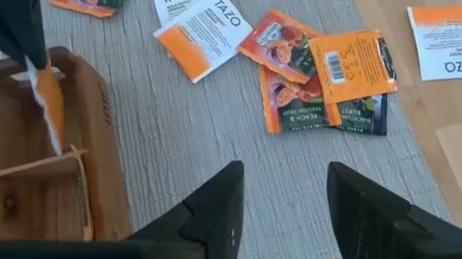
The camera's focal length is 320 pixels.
<question>sideways and vertical correction to aim the gripper at the thin orange sachet @ (x=352, y=58)? A rough figure will do.</question>
<answer>right by 8 centimeters and up by 1 centimeter</answer>
<question>Could you work out how far sideways the hand needs to shift to line up with the wooden tray @ (x=55, y=196)? A rough figure will do.</question>
<answer>left by 18 centimeters</answer>
<question>Camera-to-thin orange sachet @ (x=352, y=58) range? A rough figure will do.</question>
<answer>30 centimeters</answer>
<question>In the direction the fingers point, how far is the wooden tray @ (x=55, y=196) ahead of the jaws? A rough figure will do.</question>
<answer>13 centimeters</answer>
